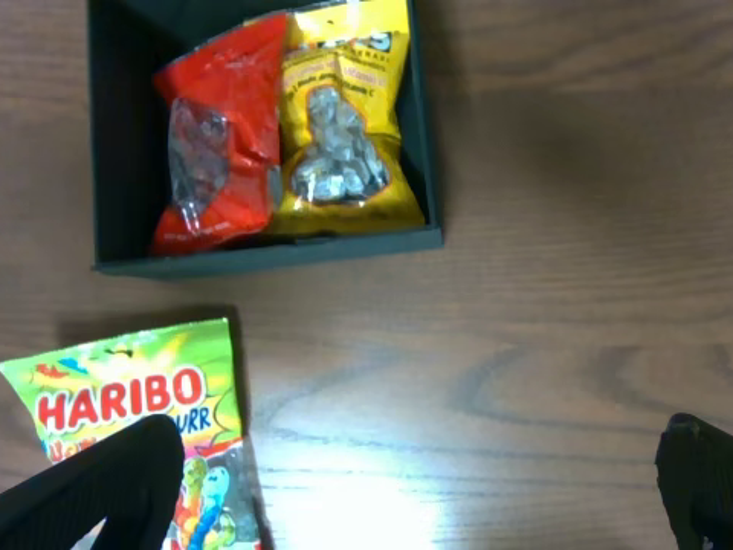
Lining the jaws up with the box at column 142, row 31 requires a translation of 19.1 centimetres left and 8.2 centimetres up.
Compared with the jaws, the yellow snack packet at column 347, row 188 is off to the left.
For the fingertips to be even with the yellow snack packet at column 347, row 188, the arm must advance 23.0 centimetres.
Measured from the fingertips, the Haribo bag at column 89, row 387 is 30.9 centimetres away.
